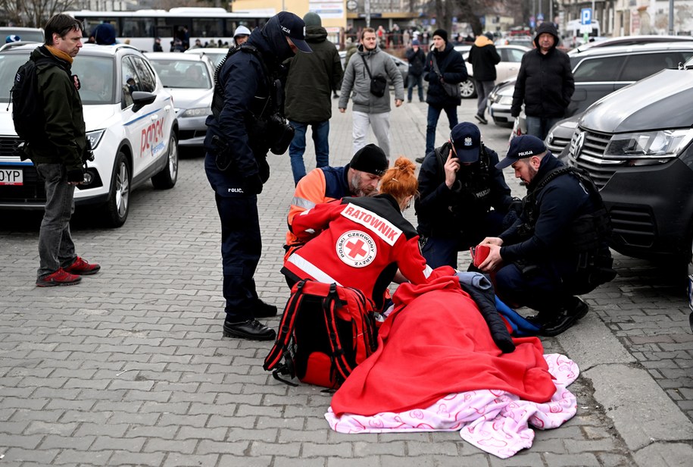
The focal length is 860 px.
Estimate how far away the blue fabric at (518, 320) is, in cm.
529.3
